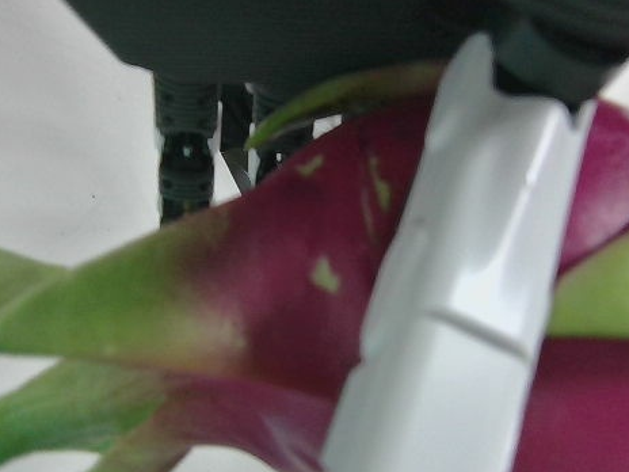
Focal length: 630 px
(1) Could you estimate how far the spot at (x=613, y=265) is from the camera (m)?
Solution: approx. 0.081 m
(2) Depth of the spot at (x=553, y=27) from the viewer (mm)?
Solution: approx. 70 mm
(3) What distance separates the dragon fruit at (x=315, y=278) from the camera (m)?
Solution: approx. 0.089 m
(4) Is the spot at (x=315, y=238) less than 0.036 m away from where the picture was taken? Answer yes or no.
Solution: no
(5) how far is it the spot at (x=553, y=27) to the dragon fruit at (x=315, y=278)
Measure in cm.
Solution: approx. 4.3 cm
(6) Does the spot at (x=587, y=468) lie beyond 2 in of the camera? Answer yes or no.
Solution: yes
